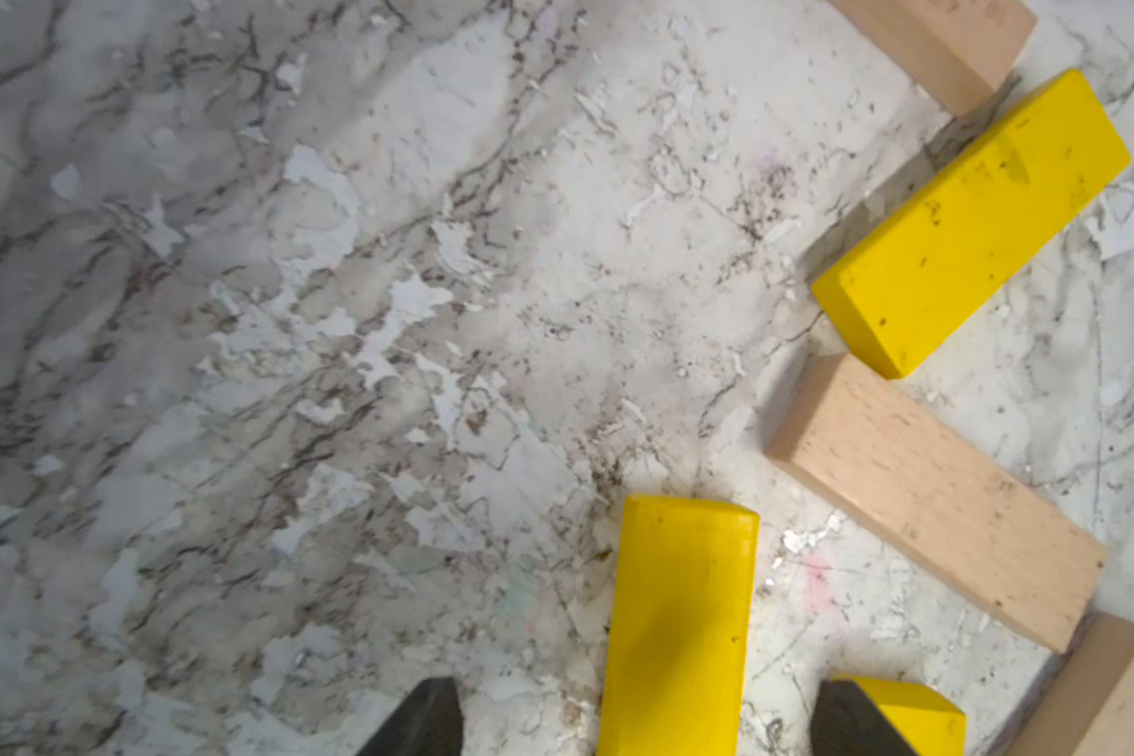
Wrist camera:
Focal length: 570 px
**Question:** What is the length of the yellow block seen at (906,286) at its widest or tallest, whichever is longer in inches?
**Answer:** Roughly 3.6 inches at its longest.

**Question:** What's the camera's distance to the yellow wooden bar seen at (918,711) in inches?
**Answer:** Around 5.3 inches.

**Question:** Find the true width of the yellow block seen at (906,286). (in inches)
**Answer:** roughly 1.2 inches

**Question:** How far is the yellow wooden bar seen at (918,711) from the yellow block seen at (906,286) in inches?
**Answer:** approx 3.8 inches

